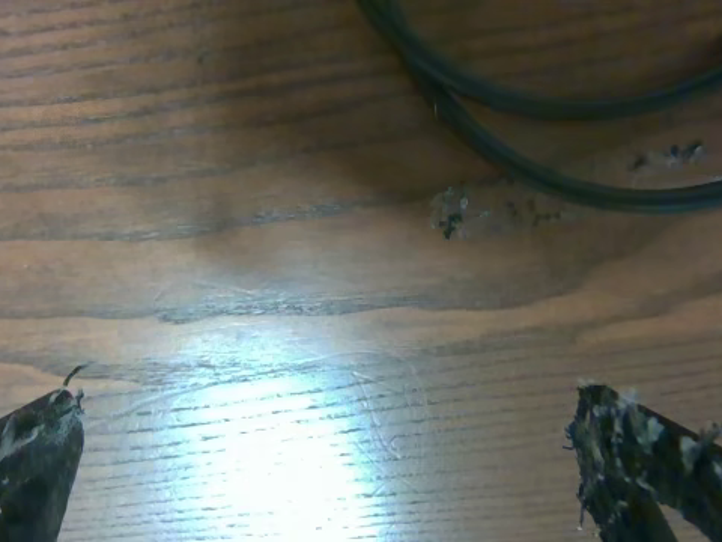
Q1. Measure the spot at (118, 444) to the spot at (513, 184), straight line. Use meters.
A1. 0.15 meters.

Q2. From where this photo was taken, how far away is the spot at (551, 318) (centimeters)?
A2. 15 centimeters.

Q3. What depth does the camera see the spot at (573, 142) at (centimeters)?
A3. 14 centimeters.

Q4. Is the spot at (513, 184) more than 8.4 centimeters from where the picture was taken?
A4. Yep.

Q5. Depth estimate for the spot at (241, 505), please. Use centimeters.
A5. 16 centimeters.

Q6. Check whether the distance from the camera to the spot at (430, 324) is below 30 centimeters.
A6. Yep.

